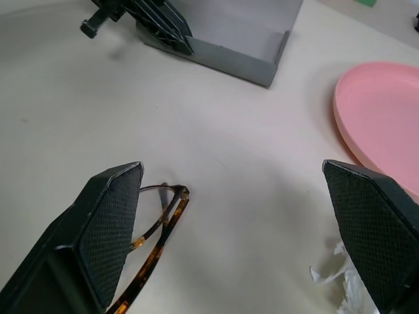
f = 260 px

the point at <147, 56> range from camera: 27.7 centimetres
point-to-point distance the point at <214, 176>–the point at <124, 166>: 11.6 centimetres
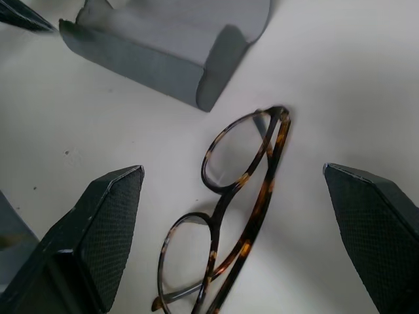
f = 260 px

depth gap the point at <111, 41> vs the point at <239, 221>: 4.9 centimetres
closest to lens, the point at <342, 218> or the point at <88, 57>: The point at <342, 218>
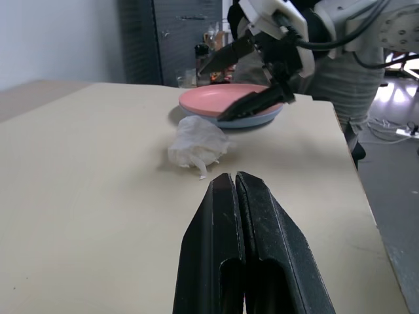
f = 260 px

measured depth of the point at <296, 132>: 39.1 centimetres
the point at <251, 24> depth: 24.0 centimetres
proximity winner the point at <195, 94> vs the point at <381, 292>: The point at <381, 292>
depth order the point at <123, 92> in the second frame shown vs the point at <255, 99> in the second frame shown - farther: The point at <123, 92> in the second frame shown
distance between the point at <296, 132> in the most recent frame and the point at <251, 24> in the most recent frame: 19.7 centimetres
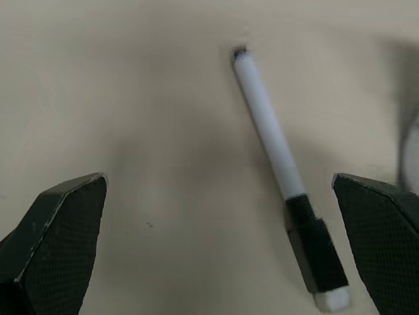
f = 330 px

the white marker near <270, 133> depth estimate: 14.0 centimetres
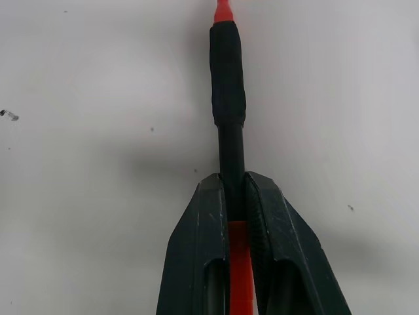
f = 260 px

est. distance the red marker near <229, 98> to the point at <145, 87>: 3.8 centimetres
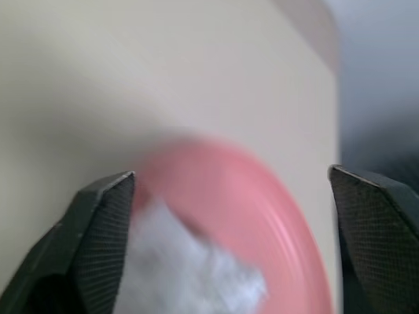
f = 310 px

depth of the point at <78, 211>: 6.7 centimetres
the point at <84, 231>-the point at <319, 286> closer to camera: The point at <84, 231>
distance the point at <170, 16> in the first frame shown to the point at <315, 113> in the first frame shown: 17.2 centimetres
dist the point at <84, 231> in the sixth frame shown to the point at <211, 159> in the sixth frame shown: 16.8 centimetres
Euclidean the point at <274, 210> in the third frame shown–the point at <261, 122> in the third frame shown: 35.2 centimetres
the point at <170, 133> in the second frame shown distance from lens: 17.5 centimetres
